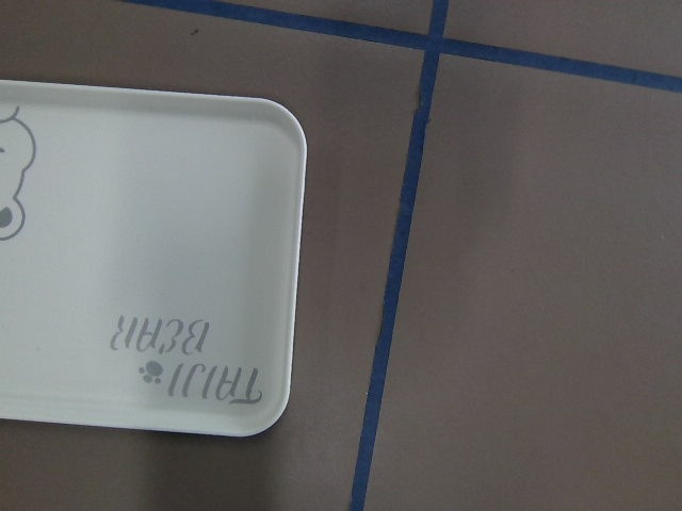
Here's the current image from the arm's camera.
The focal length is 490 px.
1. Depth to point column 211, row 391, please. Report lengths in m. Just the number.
0.339
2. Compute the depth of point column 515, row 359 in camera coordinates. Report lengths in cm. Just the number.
34.1
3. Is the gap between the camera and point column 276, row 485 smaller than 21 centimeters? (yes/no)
no
